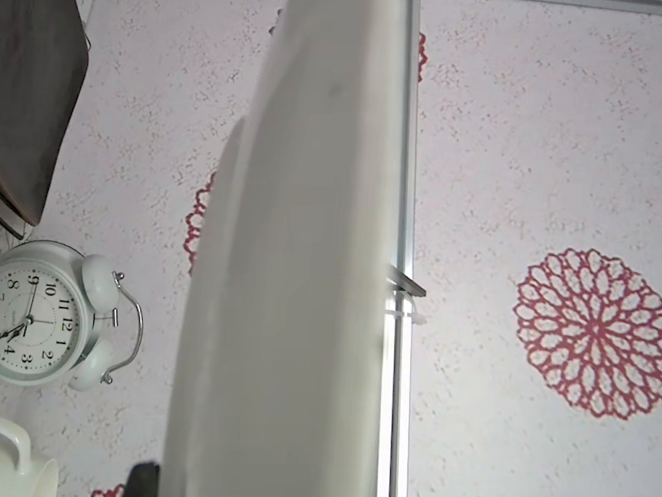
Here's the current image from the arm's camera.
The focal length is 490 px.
Q: Kindly provide the distance between the spot at pixel 456,156 and the spot at pixel 113,439.
[A] 32.7 inches
[B] 20.4 inches
A: B
Q: Tell me the distance between the spot at pixel 634,322 and the spot at pixel 588,321.
[A] 1.9 inches
[B] 3.1 inches
A: A
Q: Please report the distance between the lens and the spot at pixel 456,156.
[A] 26.6 inches
[B] 51.5 inches
A: A
Q: Taking depth into account, what's the distance between the spot at pixel 46,483 and the spot at pixel 41,433?
[A] 15.1 inches
[B] 3.3 inches
[C] 1.5 inches
[D] 7.0 inches
A: B
